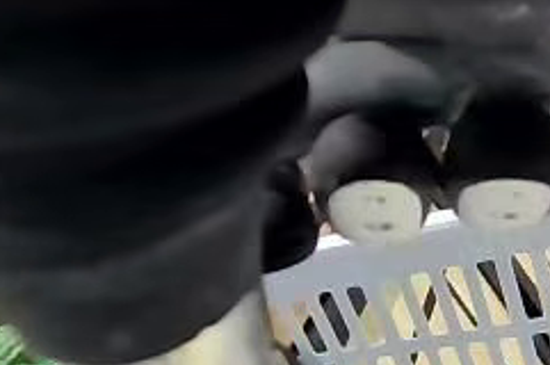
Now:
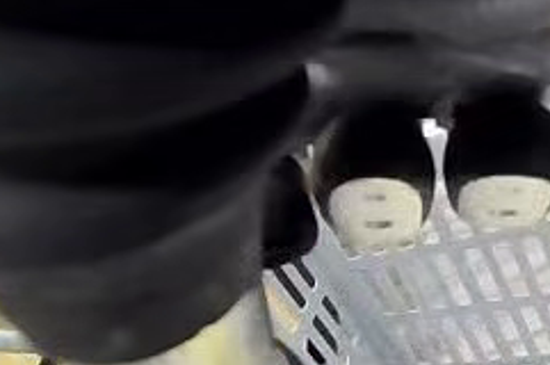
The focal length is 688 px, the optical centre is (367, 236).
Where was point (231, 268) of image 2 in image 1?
on the gripper
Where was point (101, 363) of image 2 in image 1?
on the gripper
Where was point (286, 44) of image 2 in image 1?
on the gripper
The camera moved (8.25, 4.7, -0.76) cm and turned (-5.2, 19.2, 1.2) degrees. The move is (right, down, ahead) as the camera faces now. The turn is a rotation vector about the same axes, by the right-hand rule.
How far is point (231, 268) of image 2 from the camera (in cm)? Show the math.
Same point in image 1: it moves with the camera, so can't triangulate
Estimated depth: about 7.7 cm
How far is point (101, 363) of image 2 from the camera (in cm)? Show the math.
Same point in image 1: it moves with the camera, so can't triangulate
Estimated depth: about 8.0 cm
